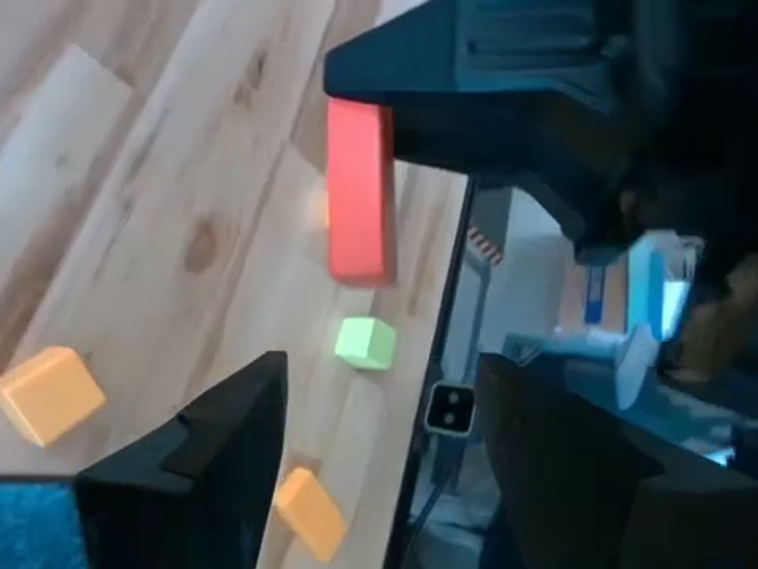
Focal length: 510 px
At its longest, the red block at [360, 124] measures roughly 0.049 meters.
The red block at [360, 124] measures 0.017 meters across.
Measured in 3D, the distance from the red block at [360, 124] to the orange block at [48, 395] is 0.173 meters.
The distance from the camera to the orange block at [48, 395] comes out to 0.212 meters.
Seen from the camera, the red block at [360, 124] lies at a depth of 0.136 meters.
